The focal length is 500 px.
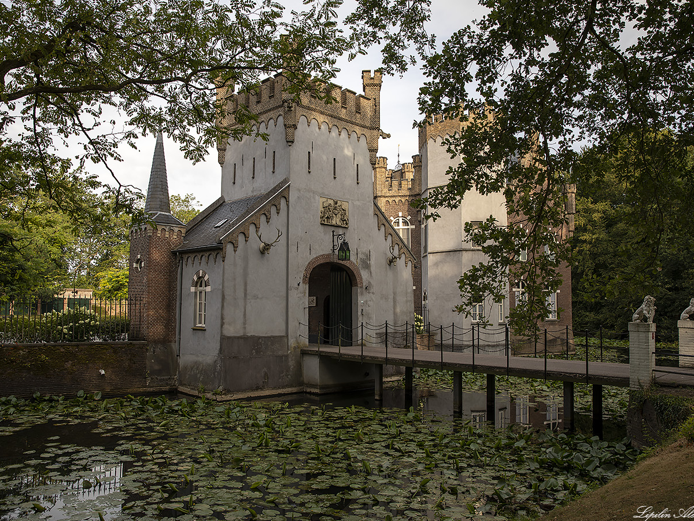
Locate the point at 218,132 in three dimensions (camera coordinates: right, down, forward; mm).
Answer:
(-2333, -2319, 9044)

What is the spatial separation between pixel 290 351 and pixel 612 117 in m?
12.1

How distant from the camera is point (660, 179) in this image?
248 inches

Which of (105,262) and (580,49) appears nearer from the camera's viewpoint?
(580,49)

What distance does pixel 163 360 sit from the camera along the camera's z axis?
16.8m

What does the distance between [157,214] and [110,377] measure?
560 centimetres

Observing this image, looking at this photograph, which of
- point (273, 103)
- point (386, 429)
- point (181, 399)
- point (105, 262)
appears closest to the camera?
point (386, 429)

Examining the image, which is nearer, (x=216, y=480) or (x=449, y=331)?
(x=216, y=480)

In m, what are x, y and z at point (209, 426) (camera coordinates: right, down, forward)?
(-2.98, 3.61, 10.82)

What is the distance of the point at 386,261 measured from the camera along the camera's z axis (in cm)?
1944

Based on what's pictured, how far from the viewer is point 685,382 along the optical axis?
9234mm

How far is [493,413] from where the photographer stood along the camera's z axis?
42.0ft

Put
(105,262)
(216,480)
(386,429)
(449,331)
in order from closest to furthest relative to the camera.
1. (216,480)
2. (386,429)
3. (449,331)
4. (105,262)

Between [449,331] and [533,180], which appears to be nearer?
[533,180]

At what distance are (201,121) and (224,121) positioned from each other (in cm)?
1162

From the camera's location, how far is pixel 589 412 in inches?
511

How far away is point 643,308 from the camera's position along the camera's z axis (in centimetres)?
1081

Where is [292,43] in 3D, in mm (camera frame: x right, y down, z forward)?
(-952, -3757, 8702)

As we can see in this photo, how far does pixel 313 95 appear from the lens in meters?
7.75

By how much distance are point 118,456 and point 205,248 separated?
8168 millimetres

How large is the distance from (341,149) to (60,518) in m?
14.8

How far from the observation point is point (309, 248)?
56.4 ft

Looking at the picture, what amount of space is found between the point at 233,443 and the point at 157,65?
6.77 meters
